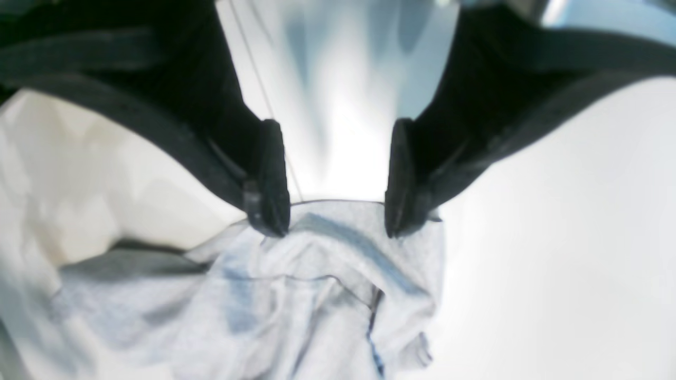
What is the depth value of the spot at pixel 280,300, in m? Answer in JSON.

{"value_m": 0.242}

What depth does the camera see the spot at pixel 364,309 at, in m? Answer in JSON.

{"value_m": 0.238}

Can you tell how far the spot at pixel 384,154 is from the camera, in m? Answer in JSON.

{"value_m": 0.213}

